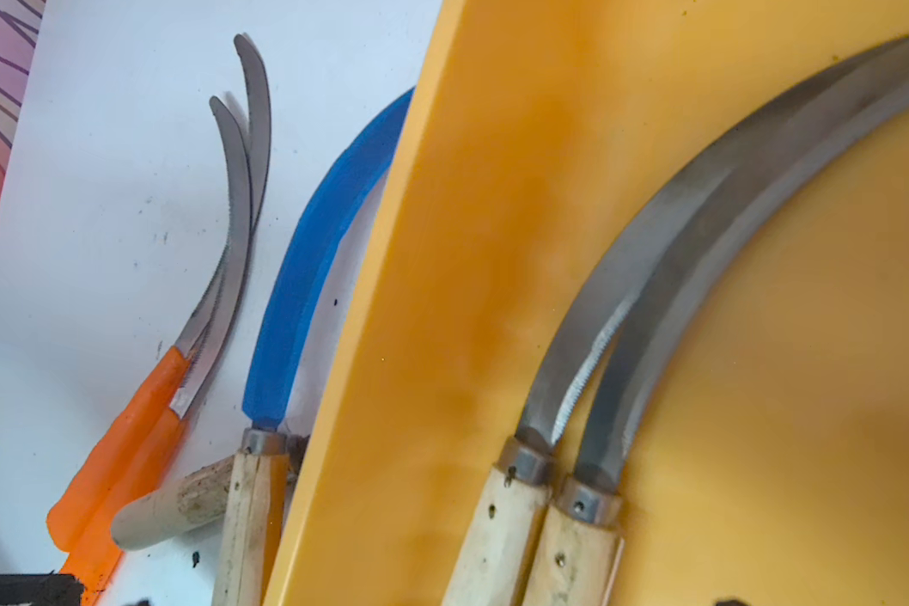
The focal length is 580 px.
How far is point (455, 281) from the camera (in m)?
0.158
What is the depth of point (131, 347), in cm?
35.9
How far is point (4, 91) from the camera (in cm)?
54.9
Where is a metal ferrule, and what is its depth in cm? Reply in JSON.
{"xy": [592, 506], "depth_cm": 15.3}
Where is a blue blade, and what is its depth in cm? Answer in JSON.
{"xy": [362, 162], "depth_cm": 23.9}
